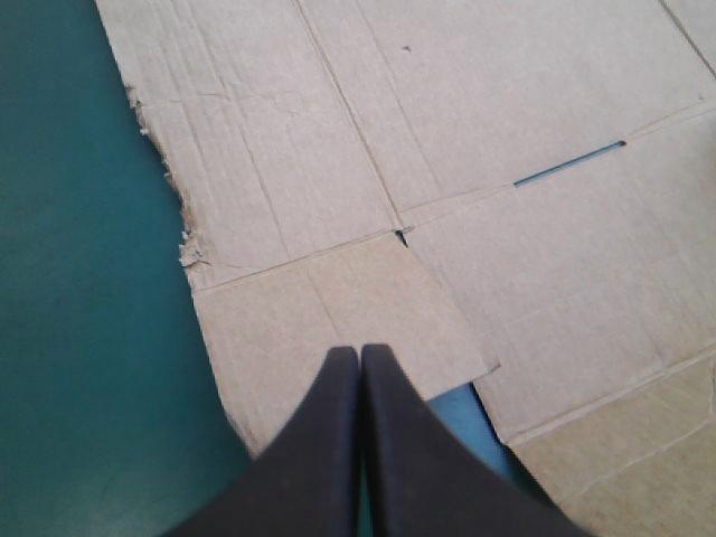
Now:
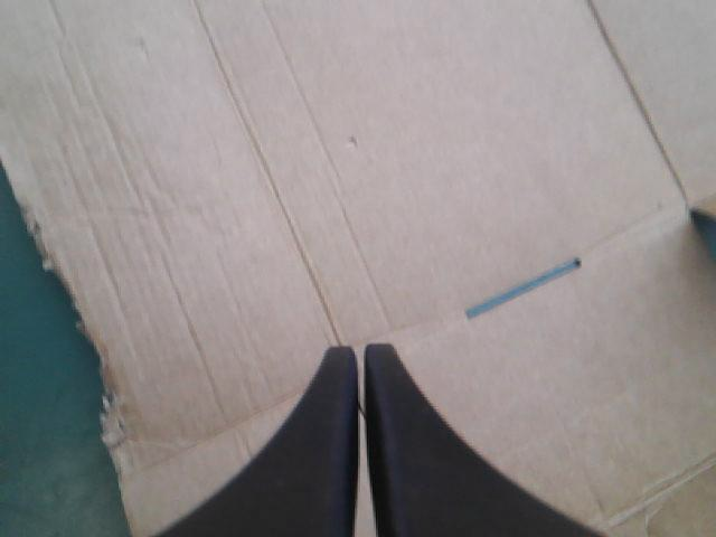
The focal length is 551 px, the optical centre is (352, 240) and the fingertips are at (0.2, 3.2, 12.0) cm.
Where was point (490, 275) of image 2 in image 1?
[537, 153]
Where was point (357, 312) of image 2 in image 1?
[410, 181]
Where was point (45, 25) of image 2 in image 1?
out of view
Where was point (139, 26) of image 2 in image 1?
out of view
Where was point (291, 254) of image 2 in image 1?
[350, 133]
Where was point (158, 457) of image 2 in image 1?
[227, 277]
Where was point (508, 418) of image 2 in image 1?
[558, 270]
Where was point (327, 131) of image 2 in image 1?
[384, 41]
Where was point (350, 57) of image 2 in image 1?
out of view
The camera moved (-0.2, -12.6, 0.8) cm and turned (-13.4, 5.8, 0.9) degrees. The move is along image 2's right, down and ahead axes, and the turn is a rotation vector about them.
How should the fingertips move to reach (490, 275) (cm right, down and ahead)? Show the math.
Same point in image 1: (537, 153)
Lens distortion: small
Corrected for the turn = (537, 153) rotated by (13.4, -5.8, -0.9) degrees = (484, 15)
Disparity in y = 15 − 275 = -260 px
Pixels from centre = 15 − 240 = -225 px
Depth = (focal length × move down − pixels from centre × move ahead) / disparity = (551 × (-12.6) − (-225) × 0.8) / (-260) = (-6942.6 − (-180)) / (-260) = -6762.6 / (-260) = 26.0 cm
Right of the camera = (x − centre x) × depth / focal length = (490 − 352) × 26.0 / 551 = 6.5 cm
Down from the camera = (y − centre y) × depth / focal length = (275 − 240) × 26.0 / 551 = 1.7 cm
Offset = (right, down, depth) − fingertips = (6.5, 1.7, 26.0) − (0.2, 3.2, 12.0) = (6.3, -1.5, 14.0) cm
If I closed now, would that point be between the fingertips? no
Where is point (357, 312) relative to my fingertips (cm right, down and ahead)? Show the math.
Same point in image 1: (410, 181)
Lens distortion: small
Corrected for the turn = (410, 181) rotated by (13.4, -5.8, -0.9) degrees = (353, 45)
Disparity in y = 45 − 312 = -267 px
Pixels from centre = 45 − 240 = -195 px
Depth = (focal length × move down − pixels from centre × move ahead) / disparity = (551 × (-12.6) − (-195) × 0.8) / (-267) = (-6942.6 − (-156)) / (-267) = -6786.6 / (-267) = 25.4 cm
Right of the camera = (x − centre x) × depth / focal length = (357 − 352) × 25.4 / 551 = 0.2 cm
Down from the camera = (y − centre y) × depth / focal length = (312 − 240) × 25.4 / 551 = 3.3 cm
Offset = (right, down, depth) − fingertips = (0.2, 3.3, 25.4) − (0.2, 3.2, 12.0) = (0.0, 0.1, 13.4) cm
If I closed now, would that point be between the fingertips? no
